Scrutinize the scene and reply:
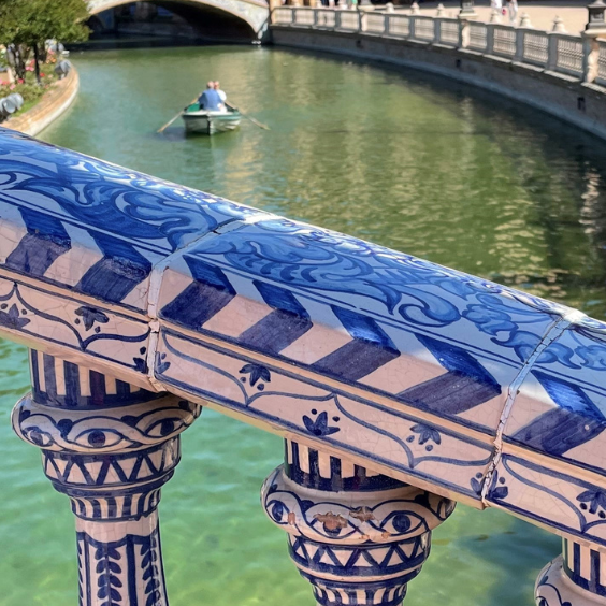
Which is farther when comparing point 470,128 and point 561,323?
point 470,128

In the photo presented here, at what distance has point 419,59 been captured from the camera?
105ft

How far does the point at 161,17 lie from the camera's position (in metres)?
54.2

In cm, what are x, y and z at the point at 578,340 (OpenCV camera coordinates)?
(23, 3, 101)

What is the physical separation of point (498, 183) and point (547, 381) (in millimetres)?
16683

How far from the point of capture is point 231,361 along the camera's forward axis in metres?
1.04

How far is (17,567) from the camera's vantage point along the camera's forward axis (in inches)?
285

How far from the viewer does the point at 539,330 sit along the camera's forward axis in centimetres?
101

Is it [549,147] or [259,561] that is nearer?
[259,561]

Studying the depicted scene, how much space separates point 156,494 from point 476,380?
442 millimetres

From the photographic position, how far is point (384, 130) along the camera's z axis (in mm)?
22154

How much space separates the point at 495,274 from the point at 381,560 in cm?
1185

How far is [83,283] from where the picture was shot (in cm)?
108

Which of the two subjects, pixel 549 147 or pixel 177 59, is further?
pixel 177 59

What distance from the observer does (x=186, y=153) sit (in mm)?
20523

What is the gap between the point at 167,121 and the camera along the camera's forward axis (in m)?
24.3

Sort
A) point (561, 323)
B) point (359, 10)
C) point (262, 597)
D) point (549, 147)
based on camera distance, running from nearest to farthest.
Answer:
1. point (561, 323)
2. point (262, 597)
3. point (549, 147)
4. point (359, 10)

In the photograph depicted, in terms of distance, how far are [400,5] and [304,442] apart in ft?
157

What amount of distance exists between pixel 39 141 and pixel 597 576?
745 millimetres

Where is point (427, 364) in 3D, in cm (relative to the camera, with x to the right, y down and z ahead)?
(10, 5, 97)

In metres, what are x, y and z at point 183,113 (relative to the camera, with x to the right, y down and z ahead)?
(-2.09, -3.32, 21.99)

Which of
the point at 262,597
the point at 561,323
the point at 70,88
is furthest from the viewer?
the point at 70,88

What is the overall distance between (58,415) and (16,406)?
100 millimetres
